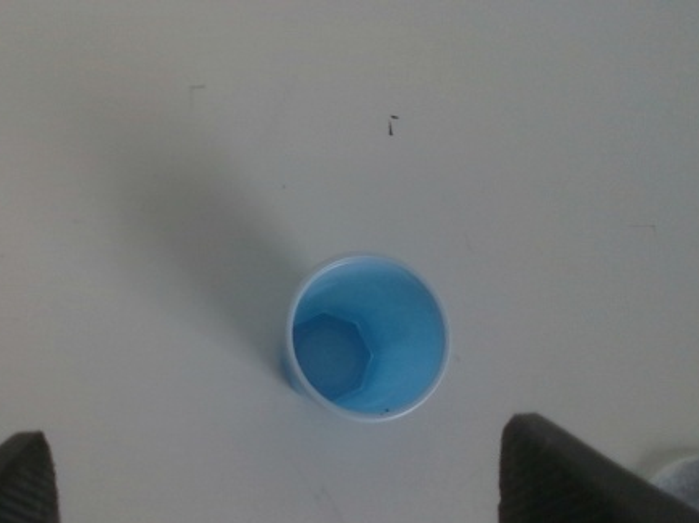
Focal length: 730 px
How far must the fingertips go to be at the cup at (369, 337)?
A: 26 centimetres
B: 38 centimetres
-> A
